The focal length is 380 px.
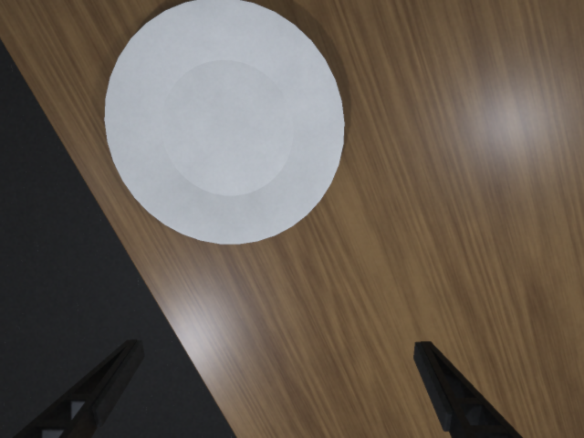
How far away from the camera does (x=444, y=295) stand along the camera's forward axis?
1.502 feet

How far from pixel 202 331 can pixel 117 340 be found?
1170 mm

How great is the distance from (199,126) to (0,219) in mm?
1298

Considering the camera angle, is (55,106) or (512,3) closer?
(512,3)

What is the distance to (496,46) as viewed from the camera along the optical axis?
1.236 ft

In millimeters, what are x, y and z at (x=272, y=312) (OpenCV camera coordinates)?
(-24, 116, 467)

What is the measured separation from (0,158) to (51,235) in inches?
11.70

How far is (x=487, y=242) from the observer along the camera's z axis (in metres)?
0.437

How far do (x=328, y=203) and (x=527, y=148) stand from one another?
22.1 centimetres

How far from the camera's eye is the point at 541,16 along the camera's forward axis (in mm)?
369

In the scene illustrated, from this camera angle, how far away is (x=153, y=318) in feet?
4.661

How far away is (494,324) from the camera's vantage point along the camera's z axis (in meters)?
0.469

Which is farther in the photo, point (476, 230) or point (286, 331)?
point (286, 331)

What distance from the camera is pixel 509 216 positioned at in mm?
428

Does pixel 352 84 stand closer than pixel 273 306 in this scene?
Yes

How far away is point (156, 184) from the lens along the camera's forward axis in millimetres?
409

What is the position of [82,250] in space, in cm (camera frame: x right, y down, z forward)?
(-74.6, 11.2, 134.2)
